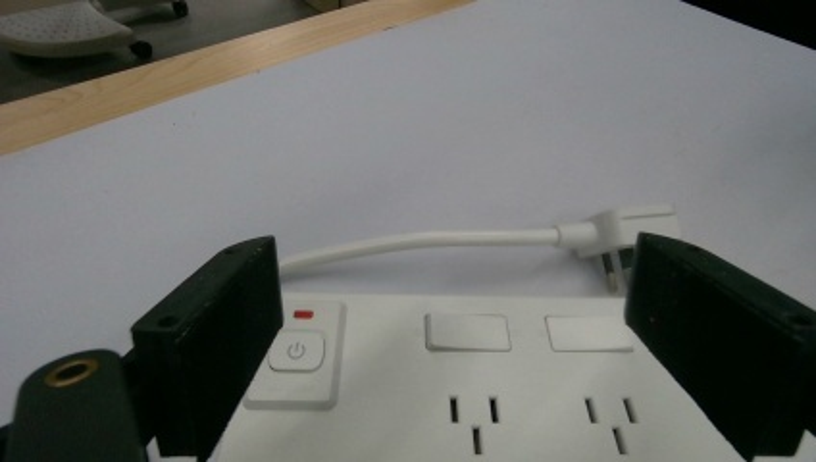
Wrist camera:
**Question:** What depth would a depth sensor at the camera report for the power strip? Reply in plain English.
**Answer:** The z-distance from the camera to the power strip is 13.2 cm.

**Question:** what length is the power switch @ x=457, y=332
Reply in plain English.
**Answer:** At its longest, the power switch @ x=457, y=332 measures roughly 2.9 cm.

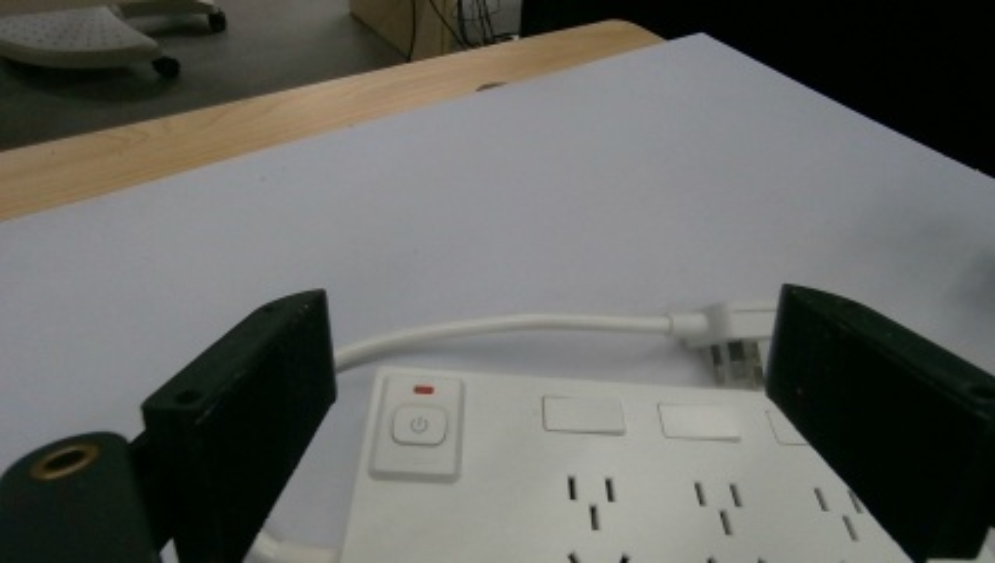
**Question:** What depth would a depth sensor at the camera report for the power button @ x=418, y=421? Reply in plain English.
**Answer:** The z-distance from the camera to the power button @ x=418, y=421 is 17.3 cm.

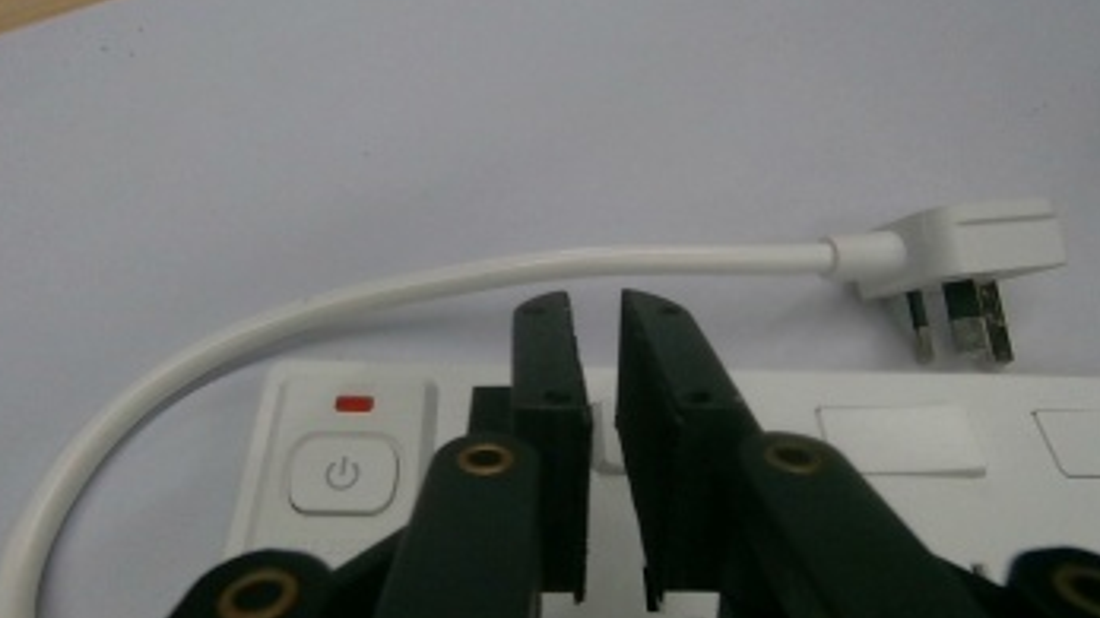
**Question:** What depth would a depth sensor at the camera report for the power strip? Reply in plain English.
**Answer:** The z-distance from the camera to the power strip is 12.8 cm.

